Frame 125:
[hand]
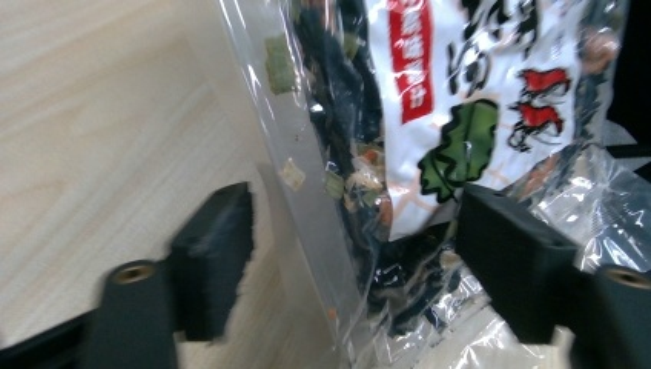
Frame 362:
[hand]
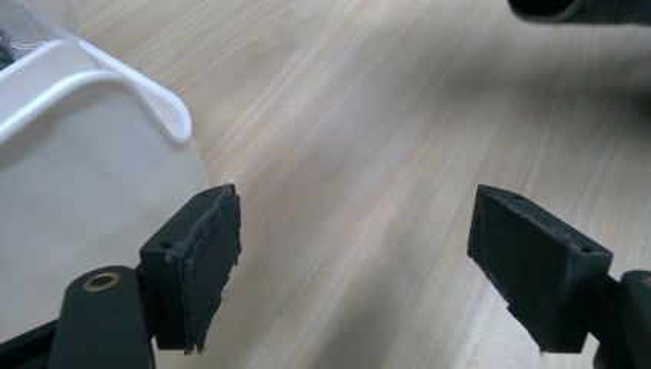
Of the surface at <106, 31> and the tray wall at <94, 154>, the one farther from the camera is the surface at <106, 31>.
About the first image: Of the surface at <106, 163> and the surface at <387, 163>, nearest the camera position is the surface at <387, 163>.
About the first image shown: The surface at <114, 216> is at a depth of 12.1 cm.
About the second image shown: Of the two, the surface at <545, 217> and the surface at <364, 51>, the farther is the surface at <364, 51>.
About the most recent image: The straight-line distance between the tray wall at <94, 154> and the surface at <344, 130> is 12.1 cm.
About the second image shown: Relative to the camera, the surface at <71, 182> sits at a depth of 7.9 cm.
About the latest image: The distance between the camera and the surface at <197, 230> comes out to 7.0 cm.
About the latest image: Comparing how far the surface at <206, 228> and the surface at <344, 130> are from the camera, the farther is the surface at <344, 130>.
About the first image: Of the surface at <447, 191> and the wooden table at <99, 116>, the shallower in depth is the surface at <447, 191>.
